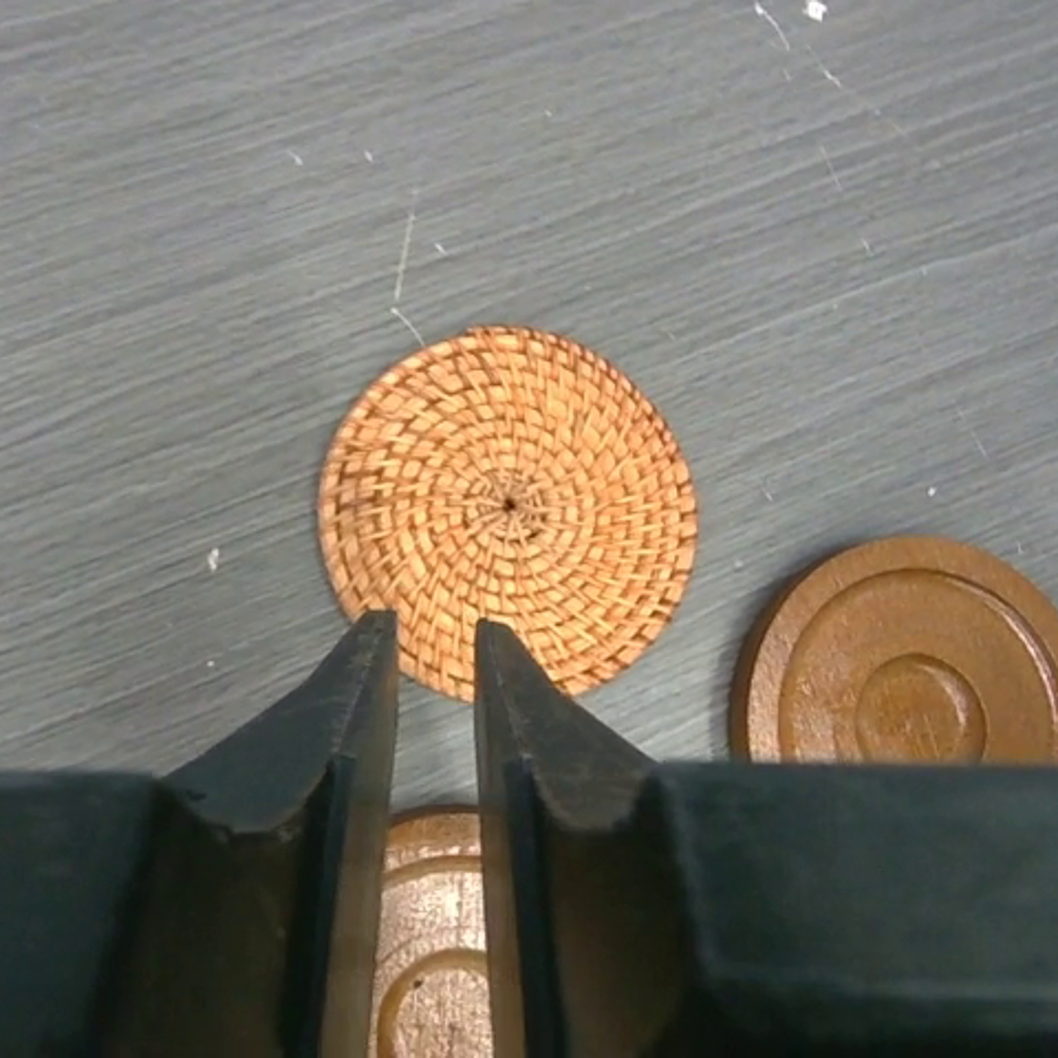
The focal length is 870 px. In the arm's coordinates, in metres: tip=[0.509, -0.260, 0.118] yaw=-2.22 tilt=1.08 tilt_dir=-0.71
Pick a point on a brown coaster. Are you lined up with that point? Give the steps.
Brown coaster: at (911, 649)
Spot straight below the gripper: (396, 656)
Error right in the image ≈ 0.148 m
Error up in the image ≈ 0.005 m
Image right, in the arm's axes = (cos(yaw), sin(yaw)) = (cos(-2.22), sin(-2.22)) = (-0.605, -0.797)
Image up, in the arm's axes = (-sin(yaw), cos(yaw)) = (0.797, -0.605)
Move = error right × image right + error up × image up = 0.148 × (-0.605, -0.797) + 0.005 × (0.797, -0.605) = (-0.086, -0.121) m
Target = tip + move = (0.509, -0.260) + (-0.086, -0.121) = (0.423, -0.381) m
Distance to move = √((-0.086)² + (-0.121)²) = 0.148 m
Lined up (within 0.02 m)? 0.148 ≥ 0.02, so no
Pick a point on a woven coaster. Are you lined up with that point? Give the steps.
Woven coaster: at (503, 483)
Spot straight below the gripper: (396, 656)
Error right in the image ≈ 0.029 m
Error up in the image ≈ 0.048 m
Image right, in the arm's axes = (cos(yaw), sin(yaw)) = (cos(-2.22), sin(-2.22)) = (-0.605, -0.797)
Image up, in the arm's axes = (-sin(yaw), cos(yaw)) = (0.797, -0.605)
Move = error right × image right + error up × image up = 0.029 × (-0.605, -0.797) + 0.048 × (0.797, -0.605) = (0.021, -0.052) m
Target = tip + move = (0.509, -0.260) + (0.021, -0.052) = (0.530, -0.312) m
Distance to move = √(0.021² + (-0.052)²) = 0.056 m
Lined up (within 0.02 m)? 0.056 ≥ 0.02, so no
